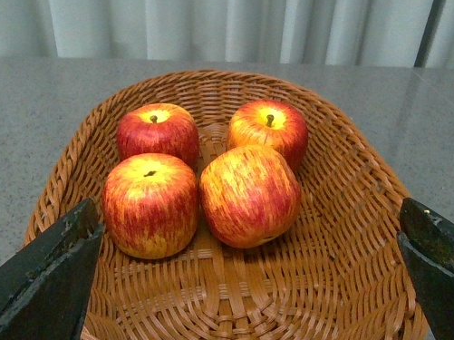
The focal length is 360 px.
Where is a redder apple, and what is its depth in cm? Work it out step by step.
Position in the image: (150, 190)
Opposite edges: (150, 153), (150, 258)
Apparent size = 258 - 153 = 105 px
True size ≈ 7.1 cm
Depth = focal length · true size / apparent size = 360 · 7.1 / 105 = 24.3 cm
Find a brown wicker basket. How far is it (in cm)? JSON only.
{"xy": [330, 280], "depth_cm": 24.1}
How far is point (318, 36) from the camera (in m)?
0.654
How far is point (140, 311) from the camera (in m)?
0.222
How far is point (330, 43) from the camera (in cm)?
64.3
